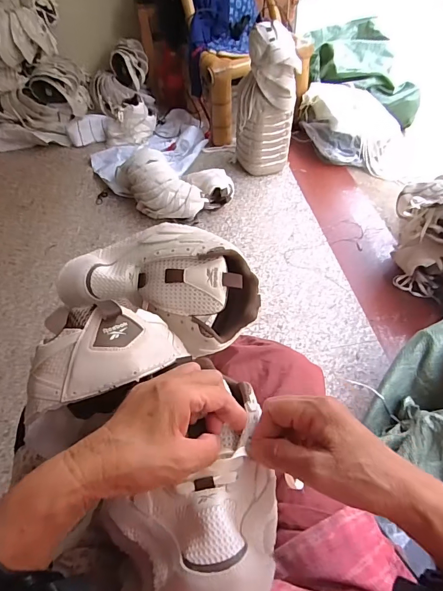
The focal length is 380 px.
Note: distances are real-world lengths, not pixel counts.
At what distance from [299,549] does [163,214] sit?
3.391 ft

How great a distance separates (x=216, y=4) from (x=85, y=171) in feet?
2.754

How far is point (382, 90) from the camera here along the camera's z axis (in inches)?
63.69

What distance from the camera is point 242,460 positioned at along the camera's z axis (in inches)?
12.01

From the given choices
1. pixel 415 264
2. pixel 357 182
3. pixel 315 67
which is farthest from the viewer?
pixel 315 67

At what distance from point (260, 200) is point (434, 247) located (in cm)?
60.2

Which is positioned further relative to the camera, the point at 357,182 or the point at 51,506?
the point at 357,182

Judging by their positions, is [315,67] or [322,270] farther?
[315,67]

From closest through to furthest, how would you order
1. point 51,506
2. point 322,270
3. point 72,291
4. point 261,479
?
1. point 51,506
2. point 261,479
3. point 72,291
4. point 322,270

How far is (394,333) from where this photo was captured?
1.013m

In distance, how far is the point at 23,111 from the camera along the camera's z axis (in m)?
1.579

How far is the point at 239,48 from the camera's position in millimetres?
1521

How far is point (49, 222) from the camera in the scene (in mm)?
1305

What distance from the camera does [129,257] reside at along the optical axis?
0.420m

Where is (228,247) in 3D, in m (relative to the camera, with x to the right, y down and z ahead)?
(0.008, -0.053, 0.415)

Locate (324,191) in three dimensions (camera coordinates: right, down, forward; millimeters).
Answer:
(382, -384, 1401)

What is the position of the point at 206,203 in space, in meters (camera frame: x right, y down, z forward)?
(-0.048, -0.302, 1.238)

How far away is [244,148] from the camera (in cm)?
140.8

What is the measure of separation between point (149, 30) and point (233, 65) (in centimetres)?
50.6

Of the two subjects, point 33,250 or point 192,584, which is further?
point 33,250

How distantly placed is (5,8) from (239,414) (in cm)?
190.1

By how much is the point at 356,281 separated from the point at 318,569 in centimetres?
88.2

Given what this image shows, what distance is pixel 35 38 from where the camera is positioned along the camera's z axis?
1.487 metres
